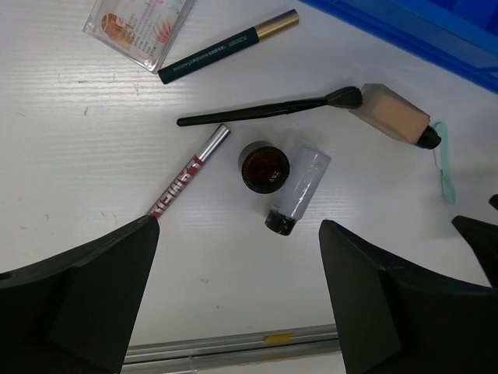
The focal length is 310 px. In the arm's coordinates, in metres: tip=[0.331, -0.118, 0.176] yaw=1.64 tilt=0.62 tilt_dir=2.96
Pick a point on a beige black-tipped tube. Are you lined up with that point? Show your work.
Beige black-tipped tube: at (393, 115)
Where the gripper would land if lowered straight down: (215, 160)
Error right in the picture: about 0.166 m
Error up in the picture: about 0.045 m
Picture right, in the arm's axes = (cos(yaw), sin(yaw)) = (cos(1.64), sin(1.64)) = (-0.069, 0.998)
Picture up, in the arm's axes = (-sin(yaw), cos(yaw)) = (-0.998, -0.069)
Move = error right * picture right + error up * picture up = 0.166 * (-0.069, 0.998) + 0.045 * (-0.998, -0.069) = (-0.056, 0.163) m
Goal = tip + move = (0.331, -0.118) + (-0.056, 0.163) = (0.275, 0.045) m
Length of the move = sqrt((-0.056)^2 + 0.163^2) = 0.172 m
Lined up (within 0.02 m)? 0.172 >= 0.02, so no
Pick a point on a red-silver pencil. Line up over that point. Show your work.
Red-silver pencil: at (189, 171)
Where the gripper would land if lowered straight down: (215, 160)
Error right in the picture: about -0.026 m
Error up in the picture: about -0.008 m
Picture right, in the arm's axes = (cos(yaw), sin(yaw)) = (cos(1.64), sin(1.64)) = (-0.069, 0.998)
Picture up, in the arm's axes = (-sin(yaw), cos(yaw)) = (-0.998, -0.069)
Move = error right * picture right + error up * picture up = -0.026 * (-0.069, 0.998) + (-0.008) * (-0.998, -0.069) = (0.010, -0.025) m
Goal = tip + move = (0.331, -0.118) + (0.010, -0.025) = (0.341, -0.143) m
Length of the move = sqrt(0.010^2 + (-0.025)^2) = 0.027 m
Lined up already (within 0.02 m)? 0.027 >= 0.02, so no
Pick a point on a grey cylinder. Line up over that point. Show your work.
Grey cylinder: at (298, 191)
Where the gripper would land if lowered straight down: (215, 160)
Error right in the picture: about 0.076 m
Error up in the picture: about -0.026 m
Picture right, in the arm's axes = (cos(yaw), sin(yaw)) = (cos(1.64), sin(1.64)) = (-0.069, 0.998)
Picture up, in the arm's axes = (-sin(yaw), cos(yaw)) = (-0.998, -0.069)
Move = error right * picture right + error up * picture up = 0.076 * (-0.069, 0.998) + (-0.026) * (-0.998, -0.069) = (0.021, 0.078) m
Goal = tip + move = (0.331, -0.118) + (0.021, 0.078) = (0.352, -0.040) m
Length of the move = sqrt(0.021^2 + 0.078^2) = 0.081 m
Lined up already (within 0.02 m)? 0.081 >= 0.02, so no
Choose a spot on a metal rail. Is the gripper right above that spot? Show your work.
Metal rail: at (233, 343)
Where the gripper would land if lowered straight down: (215, 160)
Error right in the picture: about 0.018 m
Error up in the picture: about -0.238 m
Picture right, in the arm's axes = (cos(yaw), sin(yaw)) = (cos(1.64), sin(1.64)) = (-0.069, 0.998)
Picture up, in the arm's axes = (-sin(yaw), cos(yaw)) = (-0.998, -0.069)
Move = error right * picture right + error up * picture up = 0.018 * (-0.069, 0.998) + (-0.238) * (-0.998, -0.069) = (0.236, 0.034) m
Goal = tip + move = (0.331, -0.118) + (0.236, 0.034) = (0.567, -0.084) m
Length of the move = sqrt(0.236^2 + 0.034^2) = 0.238 m
Lined up (within 0.02 m)? 0.238 >= 0.02, so no
